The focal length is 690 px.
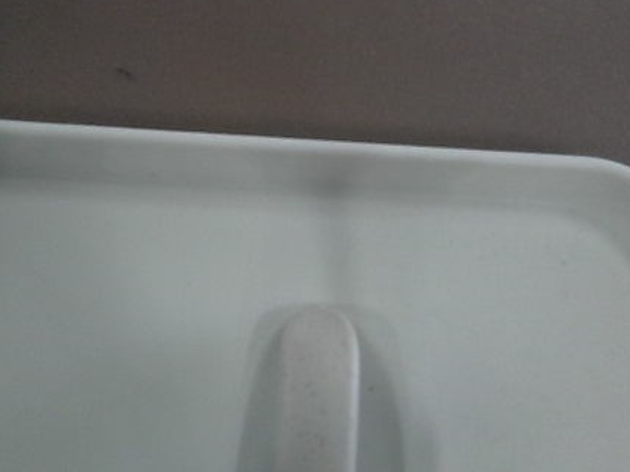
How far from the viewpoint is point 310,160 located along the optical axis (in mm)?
157

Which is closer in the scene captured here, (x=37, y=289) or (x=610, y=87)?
(x=37, y=289)

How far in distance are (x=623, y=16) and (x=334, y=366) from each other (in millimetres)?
115

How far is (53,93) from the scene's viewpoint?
0.518 feet

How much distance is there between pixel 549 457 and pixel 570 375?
0.019 metres

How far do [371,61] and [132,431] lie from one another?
10.3 centimetres

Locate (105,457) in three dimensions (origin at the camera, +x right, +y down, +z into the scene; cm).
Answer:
(-4.6, 4.8, 15.0)

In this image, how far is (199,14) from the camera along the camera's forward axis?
6.44 inches

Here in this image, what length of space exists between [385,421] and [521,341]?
37 mm

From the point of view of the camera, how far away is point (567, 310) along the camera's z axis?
0.164 meters

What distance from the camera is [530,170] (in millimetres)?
160

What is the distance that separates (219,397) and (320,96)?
7.4 centimetres

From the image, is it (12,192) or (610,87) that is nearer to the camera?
(12,192)

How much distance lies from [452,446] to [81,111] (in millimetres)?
115

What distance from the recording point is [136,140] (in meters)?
0.151

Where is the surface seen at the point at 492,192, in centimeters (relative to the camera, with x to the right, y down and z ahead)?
(4.1, -1.0, 16.2)

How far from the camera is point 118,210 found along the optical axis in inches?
6.11

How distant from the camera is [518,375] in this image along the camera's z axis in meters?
0.161

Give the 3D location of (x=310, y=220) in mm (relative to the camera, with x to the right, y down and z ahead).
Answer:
(-1, -4, 160)

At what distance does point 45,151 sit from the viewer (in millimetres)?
150
